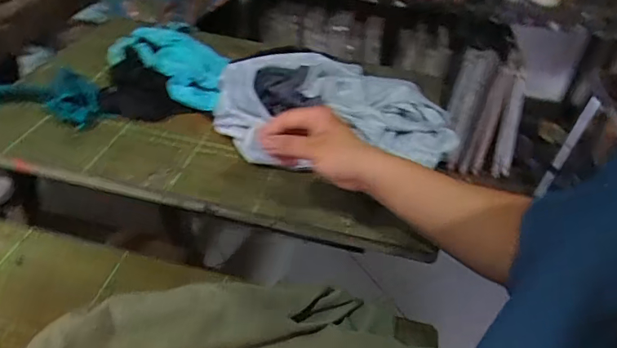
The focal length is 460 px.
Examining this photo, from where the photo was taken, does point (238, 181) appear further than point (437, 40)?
No

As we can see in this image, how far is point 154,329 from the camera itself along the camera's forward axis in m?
0.37

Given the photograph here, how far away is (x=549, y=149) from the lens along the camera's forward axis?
253.1cm

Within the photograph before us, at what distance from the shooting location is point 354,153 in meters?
0.44

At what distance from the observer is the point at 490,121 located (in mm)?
1955

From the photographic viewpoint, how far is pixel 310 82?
2.173ft

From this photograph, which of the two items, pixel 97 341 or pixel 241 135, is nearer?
pixel 97 341

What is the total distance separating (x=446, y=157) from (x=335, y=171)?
219 millimetres

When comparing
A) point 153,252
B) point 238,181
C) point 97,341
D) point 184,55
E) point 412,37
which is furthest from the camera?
point 412,37

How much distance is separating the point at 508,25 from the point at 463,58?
249mm

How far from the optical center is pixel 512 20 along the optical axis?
6.518 feet

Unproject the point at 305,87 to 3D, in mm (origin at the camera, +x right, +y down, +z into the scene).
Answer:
(-4, -122, 649)

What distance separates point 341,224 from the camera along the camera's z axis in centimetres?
51.1

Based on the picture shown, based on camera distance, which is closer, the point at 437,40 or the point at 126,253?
the point at 126,253

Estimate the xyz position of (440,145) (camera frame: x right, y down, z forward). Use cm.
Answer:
(17.0, -3.6, 59.5)

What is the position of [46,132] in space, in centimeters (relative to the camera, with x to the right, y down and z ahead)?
(-32.0, -5.0, 56.5)

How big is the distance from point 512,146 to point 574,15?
65.0 centimetres

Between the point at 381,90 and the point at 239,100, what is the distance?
191 millimetres

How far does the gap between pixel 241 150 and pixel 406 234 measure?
8.85 inches

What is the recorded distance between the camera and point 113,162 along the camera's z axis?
0.55 metres

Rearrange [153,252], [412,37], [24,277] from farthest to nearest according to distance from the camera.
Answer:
[412,37] > [153,252] > [24,277]

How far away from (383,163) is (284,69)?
0.958 feet

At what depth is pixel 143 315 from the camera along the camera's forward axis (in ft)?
1.23
